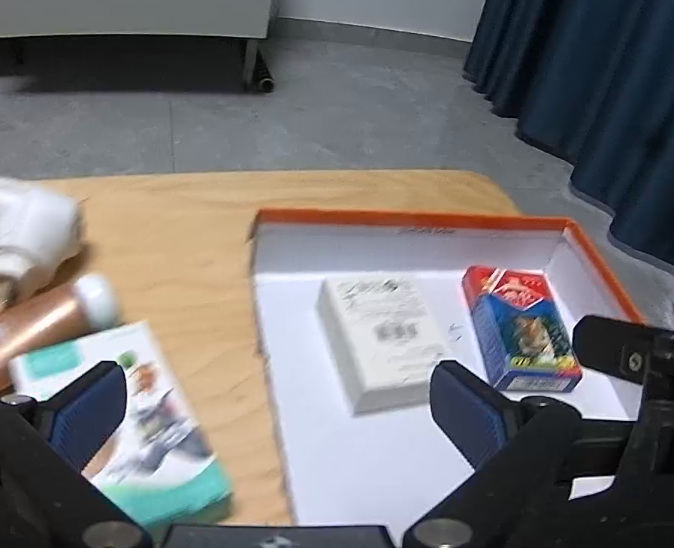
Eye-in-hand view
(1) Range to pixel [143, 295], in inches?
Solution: 12.2 in.
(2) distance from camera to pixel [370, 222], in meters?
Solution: 0.334 m.
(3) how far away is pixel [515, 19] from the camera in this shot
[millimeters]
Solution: 1421 mm.
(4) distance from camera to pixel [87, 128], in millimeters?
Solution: 1067 mm.
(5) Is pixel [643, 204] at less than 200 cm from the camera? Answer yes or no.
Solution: Yes.
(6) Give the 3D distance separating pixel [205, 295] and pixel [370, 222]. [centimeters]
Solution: 10.6 cm.
